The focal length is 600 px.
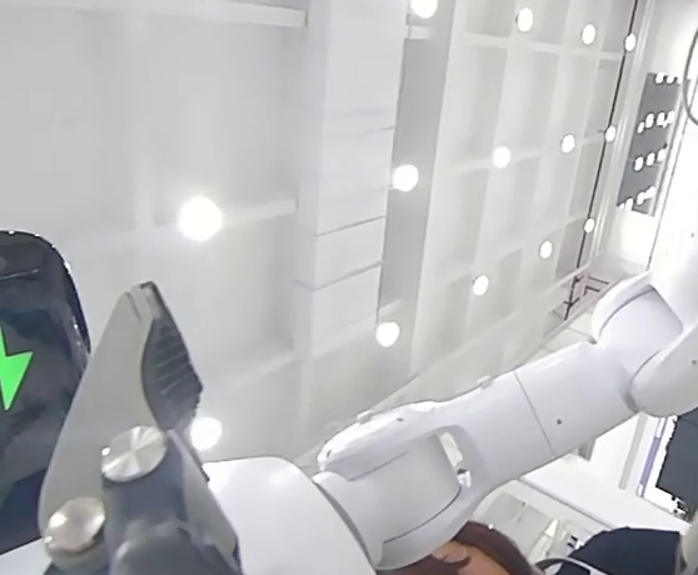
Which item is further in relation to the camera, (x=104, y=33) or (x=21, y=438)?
(x=104, y=33)

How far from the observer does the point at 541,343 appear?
6807mm

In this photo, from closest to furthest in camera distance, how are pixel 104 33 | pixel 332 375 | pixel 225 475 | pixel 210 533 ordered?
pixel 210 533 → pixel 225 475 → pixel 104 33 → pixel 332 375

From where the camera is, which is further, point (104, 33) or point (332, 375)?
point (332, 375)

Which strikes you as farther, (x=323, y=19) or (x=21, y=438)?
(x=323, y=19)

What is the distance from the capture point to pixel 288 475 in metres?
0.465

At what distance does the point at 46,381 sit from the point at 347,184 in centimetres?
403.0

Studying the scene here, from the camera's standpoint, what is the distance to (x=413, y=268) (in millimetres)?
5189

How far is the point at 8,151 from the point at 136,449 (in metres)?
3.997

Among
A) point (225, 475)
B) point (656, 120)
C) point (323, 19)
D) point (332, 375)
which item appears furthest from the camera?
point (656, 120)

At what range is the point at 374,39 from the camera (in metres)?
4.171

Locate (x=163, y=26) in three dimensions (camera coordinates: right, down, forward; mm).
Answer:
(-1114, -1551, 3763)

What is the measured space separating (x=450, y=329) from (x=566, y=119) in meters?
2.537

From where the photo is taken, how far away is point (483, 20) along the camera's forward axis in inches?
189.96

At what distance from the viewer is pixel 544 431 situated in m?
0.505

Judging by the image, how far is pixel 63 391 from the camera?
52.8cm

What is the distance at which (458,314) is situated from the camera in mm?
5859

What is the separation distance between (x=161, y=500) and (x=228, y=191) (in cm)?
436.7

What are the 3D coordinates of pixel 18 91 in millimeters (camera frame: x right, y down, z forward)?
(-1748, -1043, 3510)

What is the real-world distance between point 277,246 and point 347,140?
37.15 inches

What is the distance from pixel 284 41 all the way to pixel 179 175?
1.139 m

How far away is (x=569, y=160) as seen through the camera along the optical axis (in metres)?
6.217

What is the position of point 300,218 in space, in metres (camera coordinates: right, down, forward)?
(-0.372, -0.500, 4.553)
